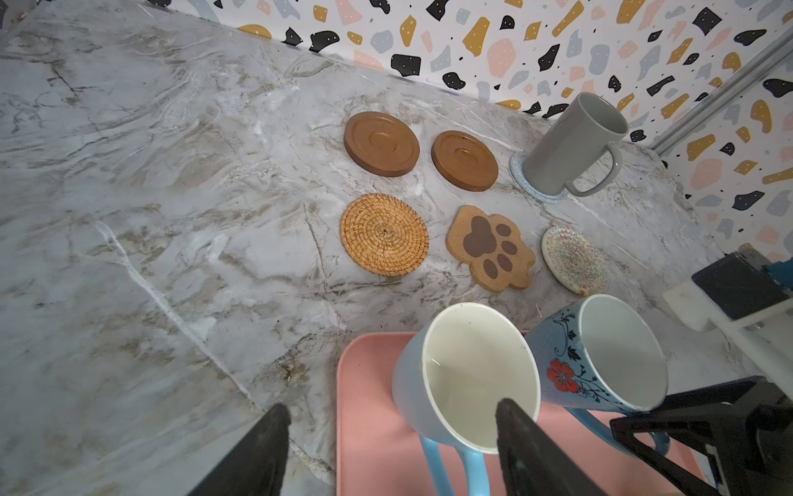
Q: If someone meant to list the plain light blue mug at (408, 387) and the flowered light blue mug at (566, 373) from left to right but mistakenly went right to left, which would they name first, the plain light blue mug at (408, 387) or the flowered light blue mug at (566, 373)?
A) the plain light blue mug
B) the flowered light blue mug
A: B) the flowered light blue mug
Q: Pushing the whitish coaster at (573, 259) from its right side in the image, would it travel toward the edge or the middle of the photo?
A) the middle
B) the edge
A: A) the middle
Q: Knock the flowered light blue mug at (566, 373) into the plain light blue mug at (408, 387): which way does the plain light blue mug at (408, 387) go on camera, right or left?
A) right
B) left
A: B) left
Q: Does moving the pale blue coaster at (521, 177) to the image centre require increasing its x-coordinate?
A) yes
B) no
A: B) no
